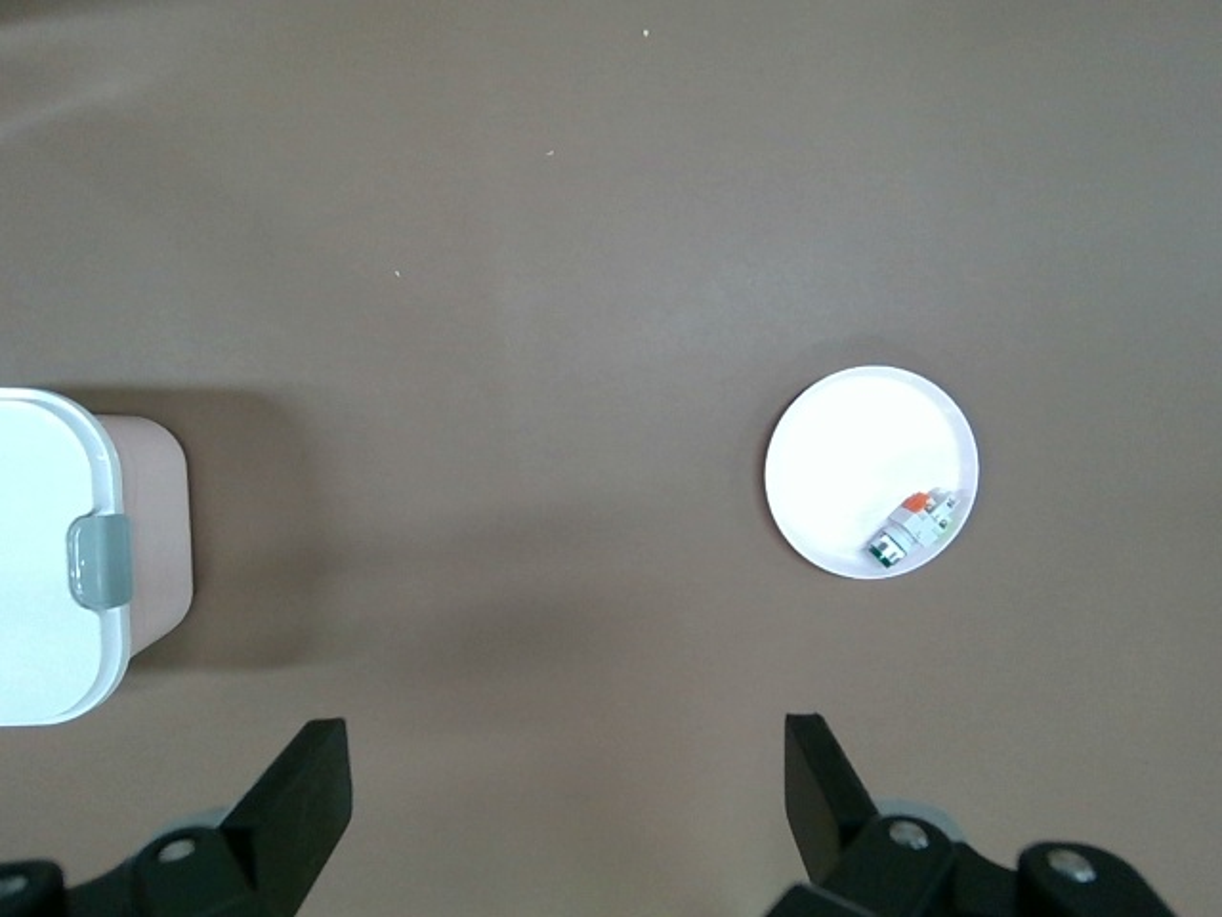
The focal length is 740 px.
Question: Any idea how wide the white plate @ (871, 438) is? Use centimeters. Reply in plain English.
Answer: The estimated width of the white plate @ (871, 438) is 18.2 cm.

